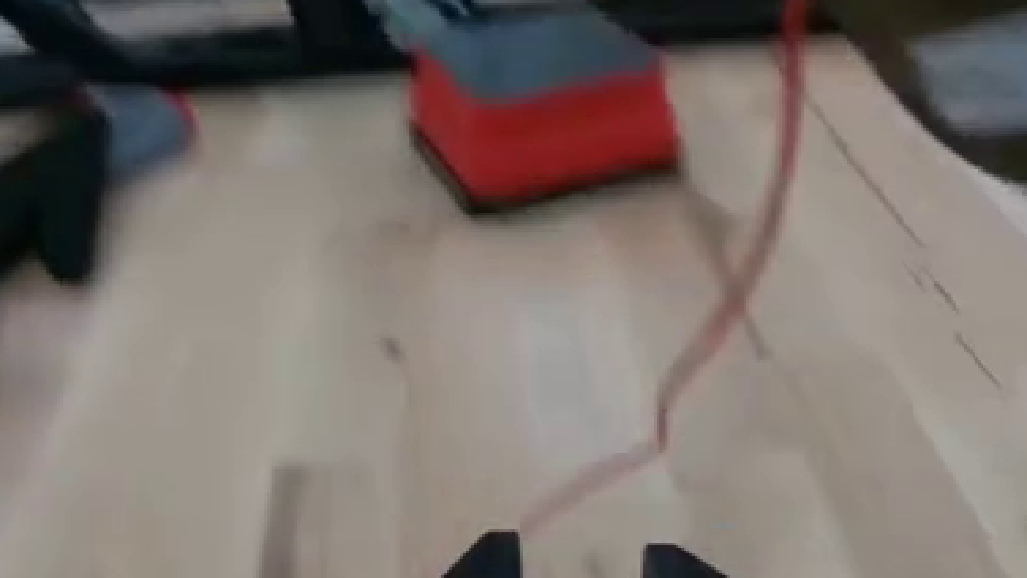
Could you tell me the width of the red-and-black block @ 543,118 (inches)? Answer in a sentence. I'd say 5.1 inches.
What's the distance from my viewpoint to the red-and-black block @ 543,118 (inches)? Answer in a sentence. The red-and-black block @ 543,118 sits about 15.4 inches away.
